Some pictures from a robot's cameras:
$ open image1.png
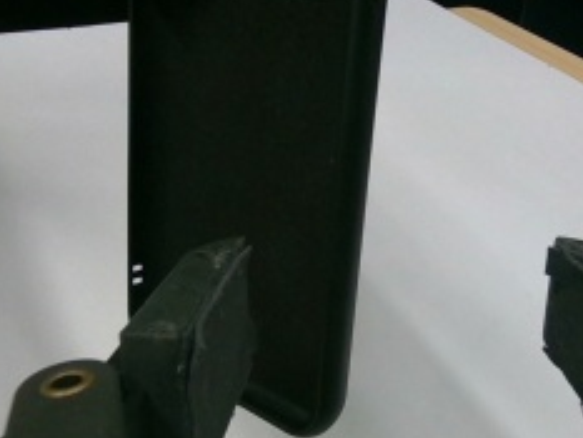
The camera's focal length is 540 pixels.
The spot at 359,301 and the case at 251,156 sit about 13.3 cm from each other.
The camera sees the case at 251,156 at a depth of 13.4 cm.
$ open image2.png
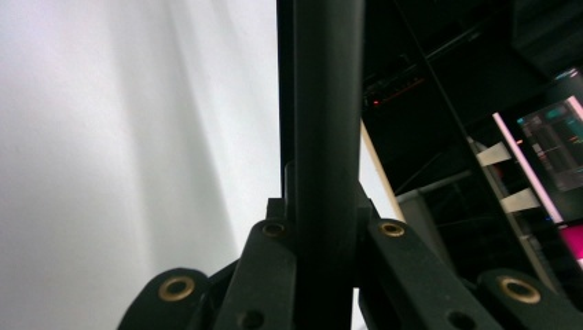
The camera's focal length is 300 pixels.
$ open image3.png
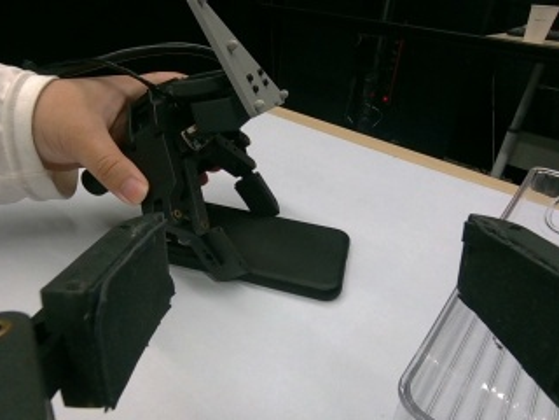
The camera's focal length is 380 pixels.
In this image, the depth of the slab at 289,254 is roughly 27.6 cm.
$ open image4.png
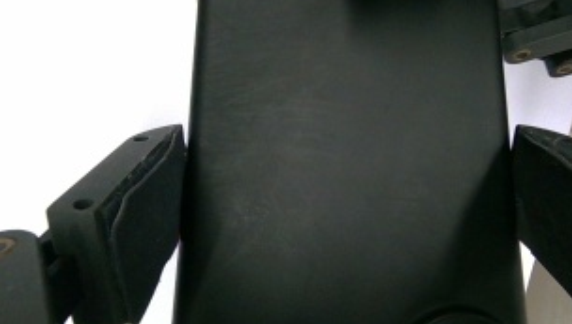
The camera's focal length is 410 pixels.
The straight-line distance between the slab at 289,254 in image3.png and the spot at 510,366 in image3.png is 15.1 cm.
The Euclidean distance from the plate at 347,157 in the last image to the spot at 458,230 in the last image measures 2.7 cm.
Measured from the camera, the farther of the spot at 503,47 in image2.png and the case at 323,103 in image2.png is the spot at 503,47 in image2.png.
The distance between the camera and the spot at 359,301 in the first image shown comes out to 24.9 cm.
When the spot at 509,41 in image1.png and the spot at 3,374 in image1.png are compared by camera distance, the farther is the spot at 509,41 in image1.png.
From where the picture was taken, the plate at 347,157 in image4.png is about 8.4 cm away.
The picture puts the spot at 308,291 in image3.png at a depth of 25.2 cm.
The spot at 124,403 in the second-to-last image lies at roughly 18.3 cm from the camera.
